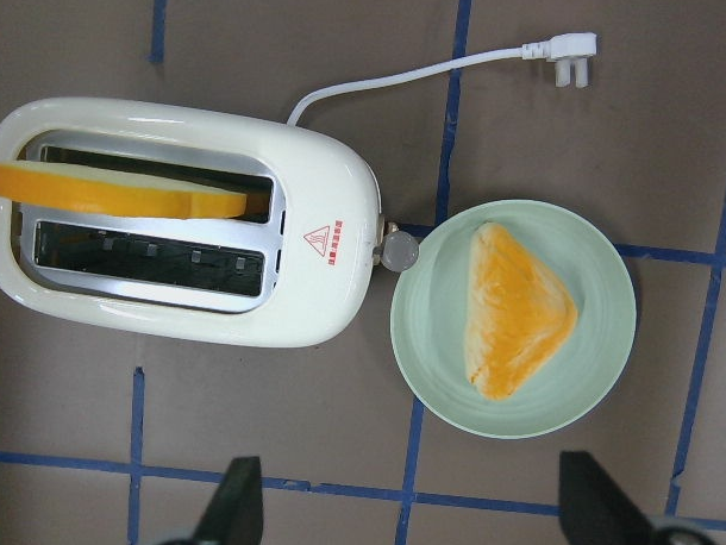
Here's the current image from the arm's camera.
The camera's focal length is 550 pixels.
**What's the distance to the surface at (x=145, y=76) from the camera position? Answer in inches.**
roughly 17.7 inches

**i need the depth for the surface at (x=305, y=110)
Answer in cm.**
roughly 44.9 centimetres

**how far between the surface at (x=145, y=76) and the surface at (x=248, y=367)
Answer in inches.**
roughly 10.1 inches

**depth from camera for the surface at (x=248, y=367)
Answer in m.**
roughly 0.482 metres

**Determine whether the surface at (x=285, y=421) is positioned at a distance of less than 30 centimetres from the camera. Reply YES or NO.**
NO

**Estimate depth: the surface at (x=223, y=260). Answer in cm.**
roughly 35.7 centimetres

